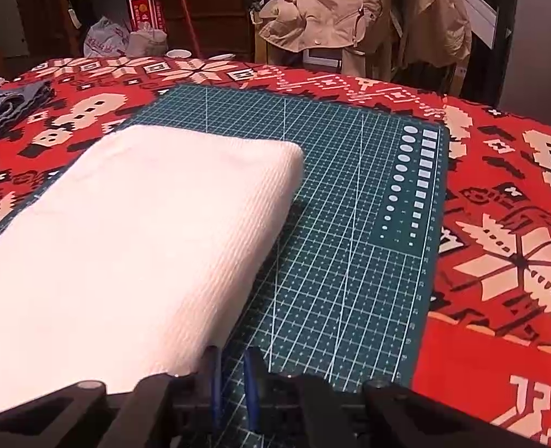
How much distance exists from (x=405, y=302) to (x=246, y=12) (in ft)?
5.840

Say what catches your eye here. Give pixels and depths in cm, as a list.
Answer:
- tablecloth (516, 390): 16.5 cm
- mat (353, 248): 24.0 cm

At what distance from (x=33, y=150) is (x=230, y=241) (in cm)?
29.3

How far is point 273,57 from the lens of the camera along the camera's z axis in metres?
1.081

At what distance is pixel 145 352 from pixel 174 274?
38 millimetres

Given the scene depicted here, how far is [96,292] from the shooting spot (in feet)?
0.498

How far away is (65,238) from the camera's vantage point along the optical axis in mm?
177

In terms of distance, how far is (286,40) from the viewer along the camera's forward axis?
3.259 feet

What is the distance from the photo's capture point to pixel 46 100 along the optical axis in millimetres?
447

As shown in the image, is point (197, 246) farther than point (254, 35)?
No

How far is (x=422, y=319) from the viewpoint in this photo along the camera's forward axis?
199mm

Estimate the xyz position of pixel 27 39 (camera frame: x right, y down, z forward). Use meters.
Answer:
(-1.808, -1.453, 2.411)

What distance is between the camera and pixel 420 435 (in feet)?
0.207

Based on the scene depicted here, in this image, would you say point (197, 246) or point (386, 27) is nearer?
point (197, 246)

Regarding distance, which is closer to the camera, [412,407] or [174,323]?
[412,407]

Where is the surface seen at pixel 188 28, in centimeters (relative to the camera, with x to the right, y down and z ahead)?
(-39.3, -95.8, 177.6)

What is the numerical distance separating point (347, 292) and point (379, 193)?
0.094 metres

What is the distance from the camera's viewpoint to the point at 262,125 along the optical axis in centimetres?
36.3
